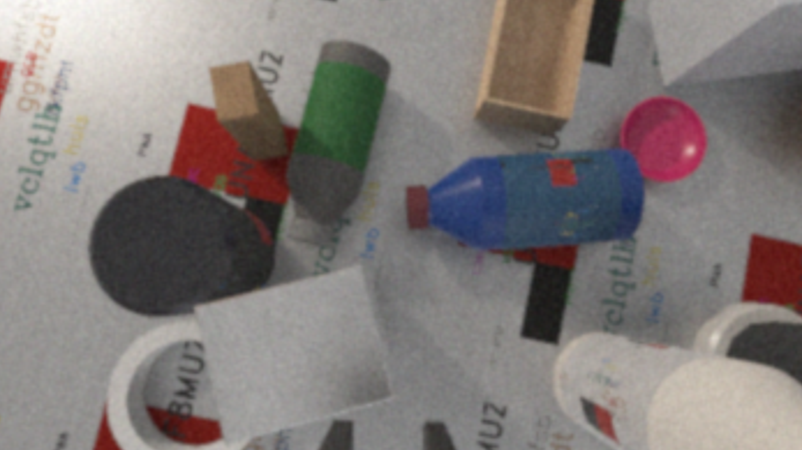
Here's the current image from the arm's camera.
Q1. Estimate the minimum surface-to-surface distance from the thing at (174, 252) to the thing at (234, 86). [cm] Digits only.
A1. 3.8

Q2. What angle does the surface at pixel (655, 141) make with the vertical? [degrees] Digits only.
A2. 90

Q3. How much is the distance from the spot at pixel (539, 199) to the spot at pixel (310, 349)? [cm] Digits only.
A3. 18.0

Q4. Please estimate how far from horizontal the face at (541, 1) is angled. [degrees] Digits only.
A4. 0

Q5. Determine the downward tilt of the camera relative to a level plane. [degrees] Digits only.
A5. 83

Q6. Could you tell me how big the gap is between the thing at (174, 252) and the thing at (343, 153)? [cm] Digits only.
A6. 1.4

